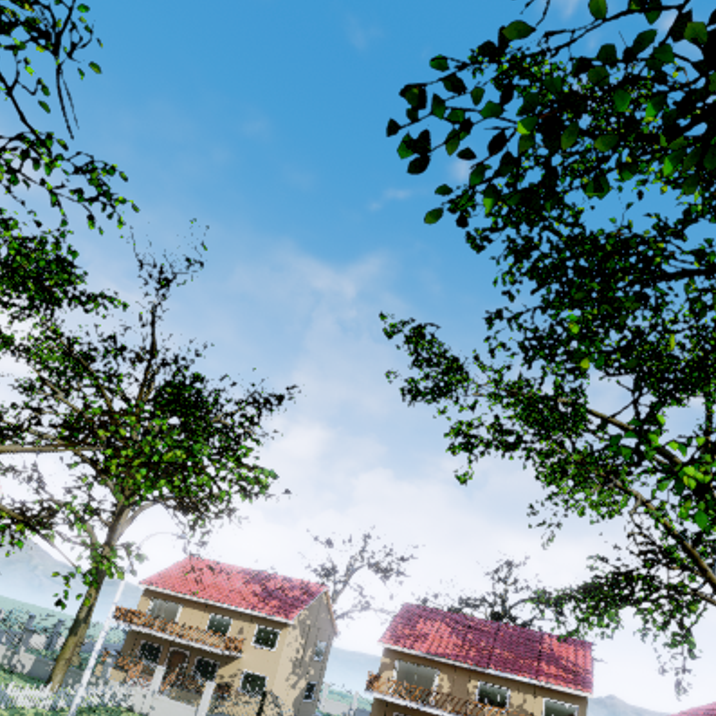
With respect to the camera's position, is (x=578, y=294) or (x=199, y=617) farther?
(x=199, y=617)

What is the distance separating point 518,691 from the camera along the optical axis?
34.9 metres

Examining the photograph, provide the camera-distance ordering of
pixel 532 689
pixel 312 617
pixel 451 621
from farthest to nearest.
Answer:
pixel 312 617 > pixel 451 621 > pixel 532 689

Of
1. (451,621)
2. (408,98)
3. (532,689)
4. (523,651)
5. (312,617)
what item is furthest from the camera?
(312,617)

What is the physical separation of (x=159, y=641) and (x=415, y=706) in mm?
20791

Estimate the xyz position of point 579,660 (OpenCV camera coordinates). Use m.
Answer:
(14.55, 19.86, 36.65)

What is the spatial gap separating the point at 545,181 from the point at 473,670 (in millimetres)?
40075

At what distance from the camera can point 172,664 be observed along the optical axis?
4191cm

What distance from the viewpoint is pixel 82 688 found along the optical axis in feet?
79.6

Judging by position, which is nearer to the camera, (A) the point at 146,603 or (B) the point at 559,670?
(B) the point at 559,670

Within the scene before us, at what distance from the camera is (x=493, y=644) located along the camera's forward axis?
38313 mm

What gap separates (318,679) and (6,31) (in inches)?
2000

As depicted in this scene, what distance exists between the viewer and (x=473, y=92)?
2.62 meters

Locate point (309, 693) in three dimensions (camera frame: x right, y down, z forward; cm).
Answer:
(-383, 2692, 4511)

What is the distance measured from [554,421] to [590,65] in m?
25.5

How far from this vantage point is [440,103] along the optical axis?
264 centimetres

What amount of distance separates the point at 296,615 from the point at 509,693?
1542cm

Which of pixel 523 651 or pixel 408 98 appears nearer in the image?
pixel 408 98

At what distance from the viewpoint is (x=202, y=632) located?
39.5 meters

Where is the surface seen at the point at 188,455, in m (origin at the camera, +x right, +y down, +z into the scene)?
(-2.68, 1.57, 9.17)

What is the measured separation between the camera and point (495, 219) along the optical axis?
28.6ft

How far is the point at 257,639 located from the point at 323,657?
904 centimetres

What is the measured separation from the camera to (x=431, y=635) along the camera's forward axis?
128 ft
